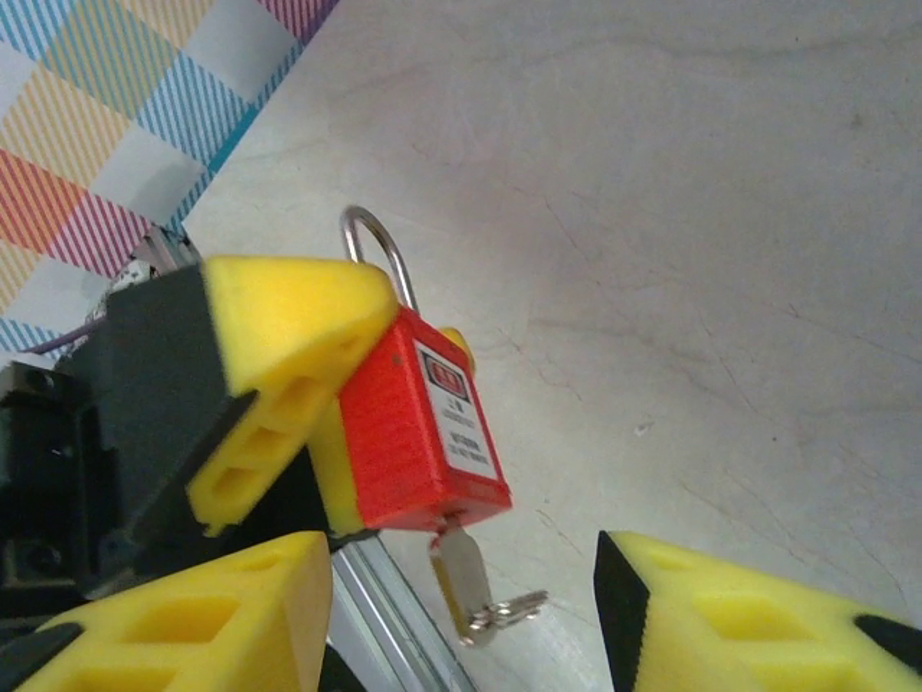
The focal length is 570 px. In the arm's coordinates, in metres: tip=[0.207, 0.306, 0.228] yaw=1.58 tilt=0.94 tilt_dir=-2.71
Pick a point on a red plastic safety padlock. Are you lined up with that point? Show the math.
Red plastic safety padlock: pixel (424, 460)
Where the gripper would land if lowered vertically: (685, 564)
Offset right in the image ≈ -0.012 m
Offset up in the image ≈ 0.019 m
Image right, in the arm's axes = (cos(yaw), sin(yaw)) = (cos(1.58), sin(1.58)) = (-0.009, 1.000)
Image up, in the arm's axes = (-sin(yaw), cos(yaw)) = (-1.000, -0.009)
Move = offset right · image right + offset up · image up = -0.012 · (-0.009, 1.000) + 0.019 · (-1.000, -0.009) = (-0.019, -0.012) m
New position = tip + move = (0.207, 0.306) + (-0.019, -0.012) = (0.188, 0.294) m
Length of the move = √((-0.019)² + (-0.012)²) = 0.022 m
Lined up (within 0.02 m)? 0.022 ≥ 0.02, so no
